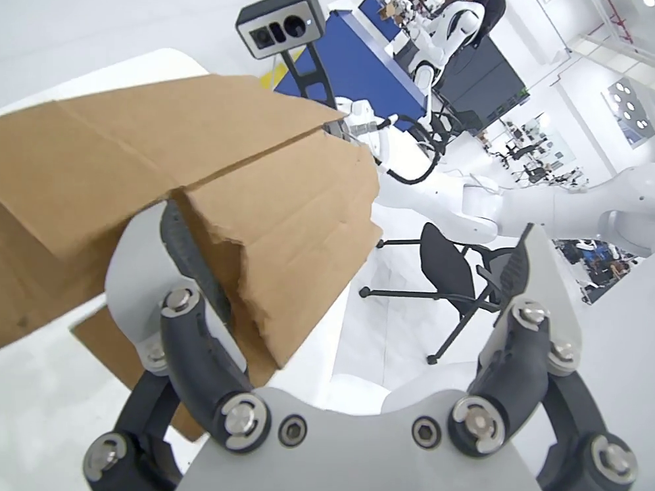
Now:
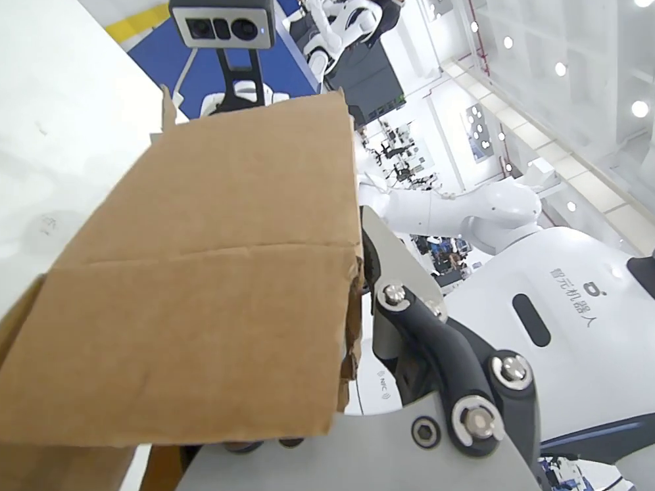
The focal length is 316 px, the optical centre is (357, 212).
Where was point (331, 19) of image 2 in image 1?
[433, 33]
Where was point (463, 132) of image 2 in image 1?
[610, 114]
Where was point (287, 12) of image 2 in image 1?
[389, 38]
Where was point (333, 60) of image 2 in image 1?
[439, 70]
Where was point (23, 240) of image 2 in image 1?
hidden
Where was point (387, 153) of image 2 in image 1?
[514, 154]
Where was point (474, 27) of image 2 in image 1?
out of view
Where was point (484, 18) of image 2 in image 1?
out of view
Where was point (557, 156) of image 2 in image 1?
out of view
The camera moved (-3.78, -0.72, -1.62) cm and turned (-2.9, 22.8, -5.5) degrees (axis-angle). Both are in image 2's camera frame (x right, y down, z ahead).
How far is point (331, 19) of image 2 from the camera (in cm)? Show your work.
In image 1: (433, 33)
Lens distortion: small
Corrected for the turn = (433, 33) rotated by (2.9, -22.8, 5.5) degrees = (324, 18)
Parallax in x = 324 - 331 = -7 px, too small to triangulate
Depth by eye ≈ 236.3 cm
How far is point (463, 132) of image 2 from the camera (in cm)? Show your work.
In image 1: (610, 114)
Lens distortion: too large to triangulate
Depth by eye ≈ 622.9 cm
